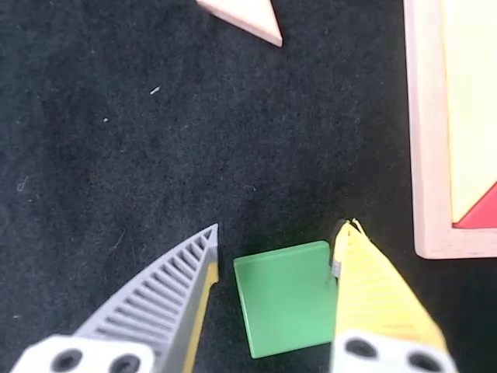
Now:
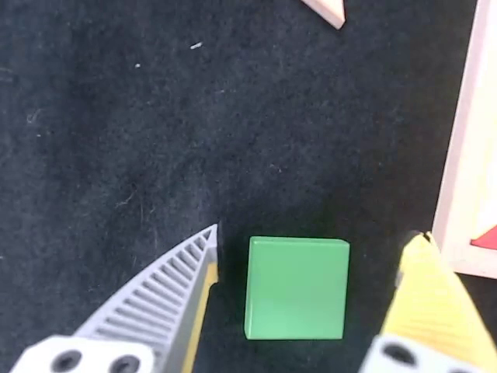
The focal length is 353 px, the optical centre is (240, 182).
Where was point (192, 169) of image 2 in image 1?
[173, 203]
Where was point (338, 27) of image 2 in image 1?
[279, 45]
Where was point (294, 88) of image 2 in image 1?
[252, 109]
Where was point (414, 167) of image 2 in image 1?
[384, 160]
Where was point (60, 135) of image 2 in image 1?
[48, 196]
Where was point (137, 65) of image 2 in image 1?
[105, 119]
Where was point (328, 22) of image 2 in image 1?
[270, 42]
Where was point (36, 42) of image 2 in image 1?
[13, 118]
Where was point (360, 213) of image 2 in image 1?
[341, 214]
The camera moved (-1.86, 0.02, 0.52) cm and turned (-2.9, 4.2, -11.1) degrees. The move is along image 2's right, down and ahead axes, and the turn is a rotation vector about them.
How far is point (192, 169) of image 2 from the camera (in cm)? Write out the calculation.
Same point in image 1: (173, 203)
Lens distortion: small
Corrected for the turn = (173, 203) rotated by (2.9, -4.2, 11.1) degrees = (145, 169)
Disparity in x = 145 - 192 = -47 px
Pixels from centre = 145 - 240 = -95 px
Depth = (focal length * move right - pixels from centre * move ahead) / disparity = (353 * (-1.86) - (-95) * 0.52) / (-47) = (-656.58 - (-49.4)) / (-47) = -607.18 / (-47) = 12.9 cm
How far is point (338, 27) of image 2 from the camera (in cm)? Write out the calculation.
Same point in image 1: (279, 45)
Lens distortion: small
Corrected for the turn = (279, 45) rotated by (2.9, -4.2, 11.1) degrees = (281, 33)
Disparity in x = 281 - 338 = -57 px
Pixels from centre = 281 - 240 = 41 px
Depth = (focal length * move right - pixels from centre * move ahead) / disparity = (353 * (-1.86) - 41 * 0.52) / (-57) = (-656.58 - 21.32) / (-57) = -677.9 / (-57) = 11.9 cm
